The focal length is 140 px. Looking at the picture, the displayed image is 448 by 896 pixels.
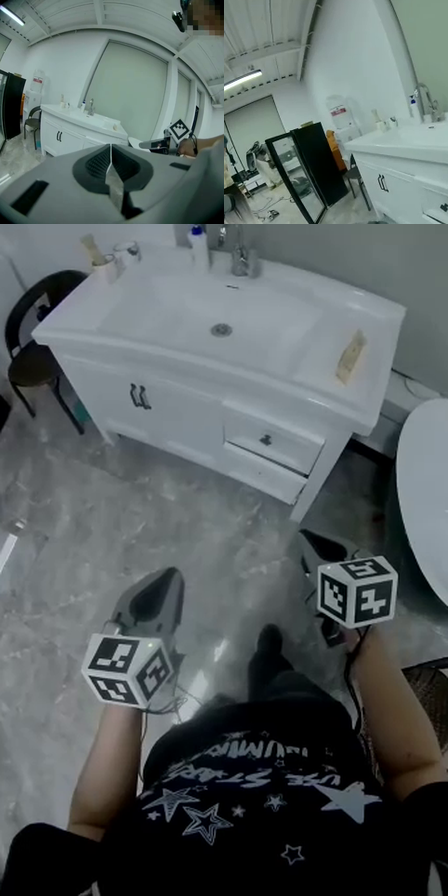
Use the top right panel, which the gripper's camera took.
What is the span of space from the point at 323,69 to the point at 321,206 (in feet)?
7.210

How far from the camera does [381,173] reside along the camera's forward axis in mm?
732

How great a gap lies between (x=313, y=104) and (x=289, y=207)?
2.914 m

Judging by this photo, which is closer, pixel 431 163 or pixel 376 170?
pixel 431 163

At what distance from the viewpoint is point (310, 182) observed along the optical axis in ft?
5.072

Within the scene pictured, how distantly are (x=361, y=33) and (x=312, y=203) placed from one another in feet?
6.044

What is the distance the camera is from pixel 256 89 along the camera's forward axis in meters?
4.599

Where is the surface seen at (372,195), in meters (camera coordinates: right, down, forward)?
(0.265, 0.670, 0.973)

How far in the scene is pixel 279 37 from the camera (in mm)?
2856

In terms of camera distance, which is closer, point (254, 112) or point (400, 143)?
point (400, 143)

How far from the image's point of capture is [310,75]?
3675 mm

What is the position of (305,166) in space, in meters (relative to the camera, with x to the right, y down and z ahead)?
(-0.375, 0.605, 1.577)

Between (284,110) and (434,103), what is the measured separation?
452.4cm

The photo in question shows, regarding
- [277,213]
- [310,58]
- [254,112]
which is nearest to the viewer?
[277,213]

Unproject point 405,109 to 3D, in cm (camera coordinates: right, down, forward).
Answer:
(54.6, -4.3, 104.7)

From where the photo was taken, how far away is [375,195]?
0.929 metres

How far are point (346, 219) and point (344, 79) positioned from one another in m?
1.721

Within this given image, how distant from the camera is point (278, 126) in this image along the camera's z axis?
460.8 centimetres

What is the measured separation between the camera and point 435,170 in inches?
14.36

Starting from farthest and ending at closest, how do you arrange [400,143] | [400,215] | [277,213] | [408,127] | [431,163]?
[277,213] > [408,127] > [400,215] > [400,143] > [431,163]

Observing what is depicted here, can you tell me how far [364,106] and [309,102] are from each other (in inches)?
133.36

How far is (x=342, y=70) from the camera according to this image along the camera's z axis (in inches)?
76.78

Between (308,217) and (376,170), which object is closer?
(376,170)
